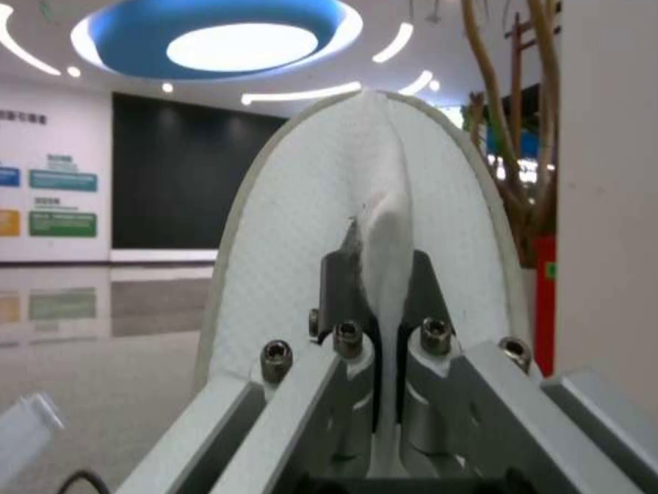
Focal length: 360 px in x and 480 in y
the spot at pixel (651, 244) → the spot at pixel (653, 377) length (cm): 24
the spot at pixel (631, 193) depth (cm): 88
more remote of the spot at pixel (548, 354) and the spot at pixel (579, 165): spot at pixel (548, 354)
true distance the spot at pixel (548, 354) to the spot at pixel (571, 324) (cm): 26
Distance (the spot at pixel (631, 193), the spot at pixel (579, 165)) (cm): 15
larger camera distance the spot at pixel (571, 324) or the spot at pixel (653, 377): spot at pixel (571, 324)
